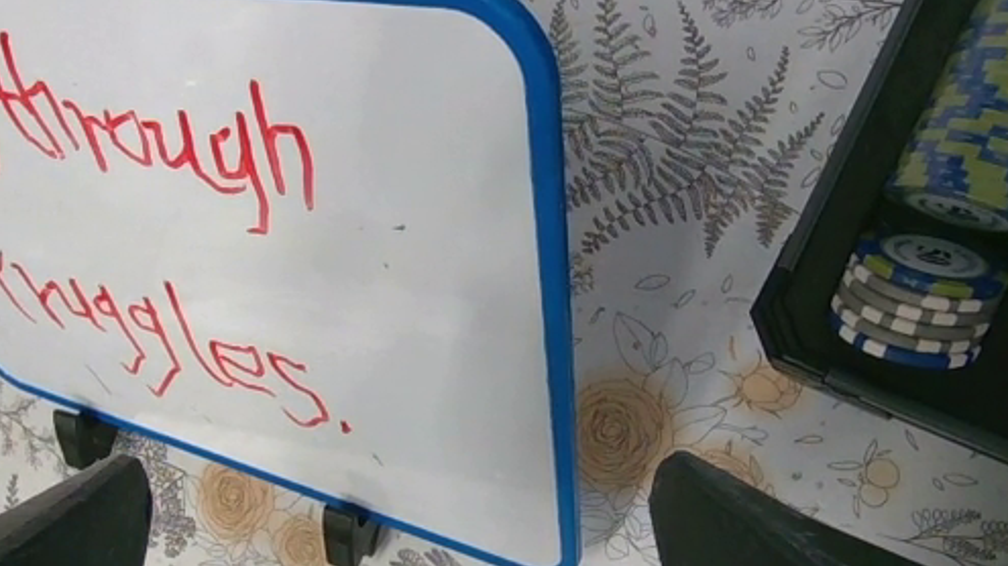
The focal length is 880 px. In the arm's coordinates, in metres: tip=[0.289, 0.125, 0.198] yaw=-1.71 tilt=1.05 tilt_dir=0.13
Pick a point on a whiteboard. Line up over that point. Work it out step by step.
Whiteboard: pixel (200, 161)
Going straight down, the gripper lands at: (574, 470)
Offset right in the image ≈ -0.081 m
Offset up in the image ≈ 0.083 m
Image right, in the arm's axes = (cos(yaw), sin(yaw)) = (cos(-1.71), sin(-1.71)) = (-0.139, -0.990)
Image up, in the arm's axes = (-sin(yaw), cos(yaw)) = (0.990, -0.139)
Move = offset right × image right + offset up × image up = -0.081 × (-0.139, -0.990) + 0.083 × (0.990, -0.139) = (0.093, 0.069) m
Goal = tip + move = (0.289, 0.125) + (0.093, 0.069) = (0.382, 0.194) m
Distance to move = √(0.093² + 0.069²) = 0.116 m
Lined up to begin with (within 0.02 m)? 0.116 ≥ 0.02, so no
